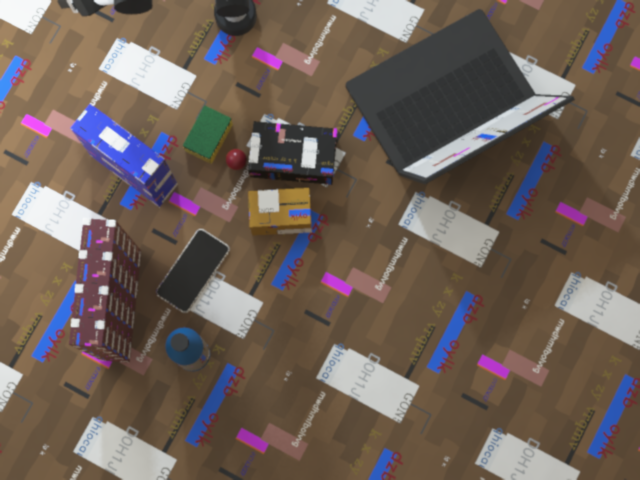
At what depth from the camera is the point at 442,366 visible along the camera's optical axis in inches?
87.83

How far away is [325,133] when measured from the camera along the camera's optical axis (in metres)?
2.255

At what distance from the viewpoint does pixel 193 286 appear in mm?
2256

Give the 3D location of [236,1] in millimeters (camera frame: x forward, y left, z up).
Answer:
(2221, 153, 437)

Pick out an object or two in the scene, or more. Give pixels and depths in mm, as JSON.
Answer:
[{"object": "box", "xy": [279, 211], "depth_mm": 2212}]

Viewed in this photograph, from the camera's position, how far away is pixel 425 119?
2.310m

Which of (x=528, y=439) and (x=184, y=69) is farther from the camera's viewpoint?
(x=184, y=69)

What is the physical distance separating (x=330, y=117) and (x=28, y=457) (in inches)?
33.31

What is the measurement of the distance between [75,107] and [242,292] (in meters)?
0.486

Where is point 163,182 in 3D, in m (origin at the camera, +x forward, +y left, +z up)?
(2.209, 0.285, 0.105)

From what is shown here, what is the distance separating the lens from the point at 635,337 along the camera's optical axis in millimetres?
2237

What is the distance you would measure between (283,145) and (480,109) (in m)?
0.386

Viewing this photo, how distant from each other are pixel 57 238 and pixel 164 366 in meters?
0.319

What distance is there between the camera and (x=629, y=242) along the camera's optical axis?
2.272 metres

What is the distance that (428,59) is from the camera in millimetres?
2333

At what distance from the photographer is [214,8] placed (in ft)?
7.665
